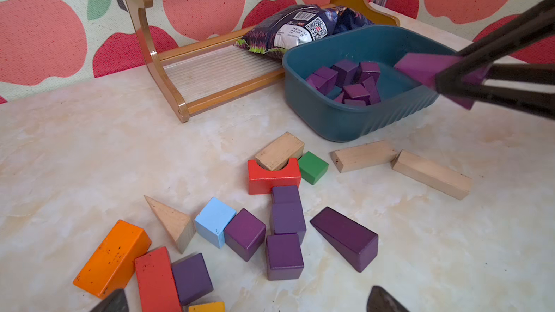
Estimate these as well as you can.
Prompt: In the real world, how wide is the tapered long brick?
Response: 1.3 inches

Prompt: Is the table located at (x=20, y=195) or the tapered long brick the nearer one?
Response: the tapered long brick

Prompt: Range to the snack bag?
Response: 15.6 inches

